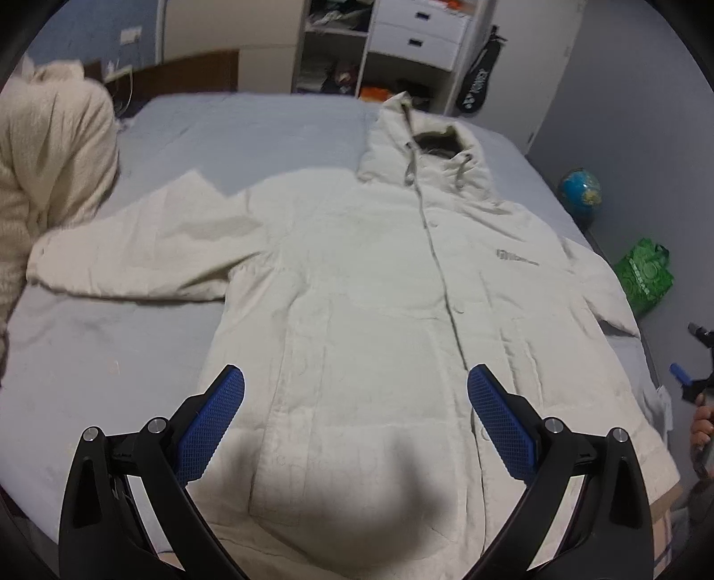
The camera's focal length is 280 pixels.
What's the camera's distance to point <384, 211>?
~38.0 cm
Along the viewing direction, how far away is point <326, 447>?
~17.0 cm
quick check: point <353, 405> or point <148, 268> closer to cam?
Point <353, 405>
Is point <451, 323> farther from the camera than point <359, 118>, or is it the other way around?
Point <359, 118>
